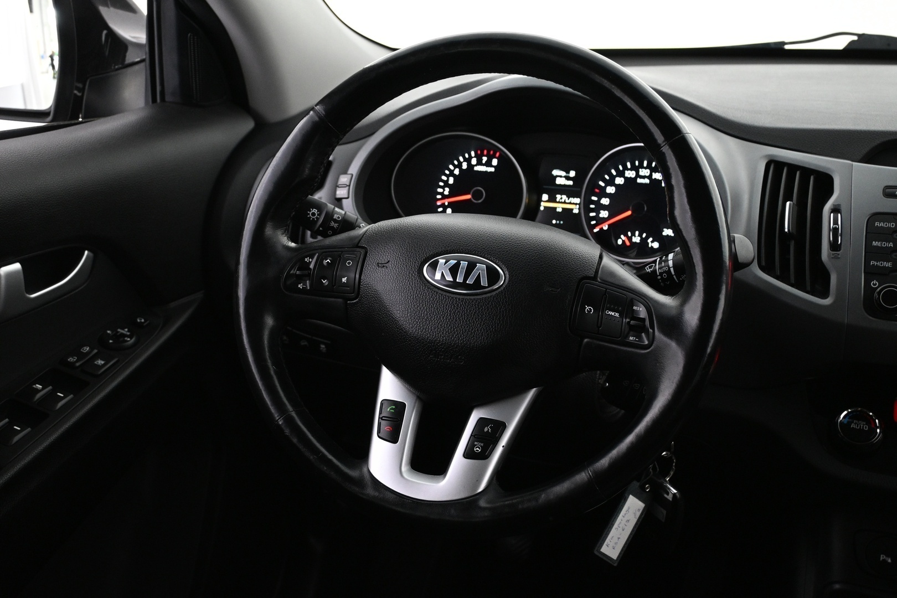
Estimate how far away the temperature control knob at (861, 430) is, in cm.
82.7
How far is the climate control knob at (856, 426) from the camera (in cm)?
82.7
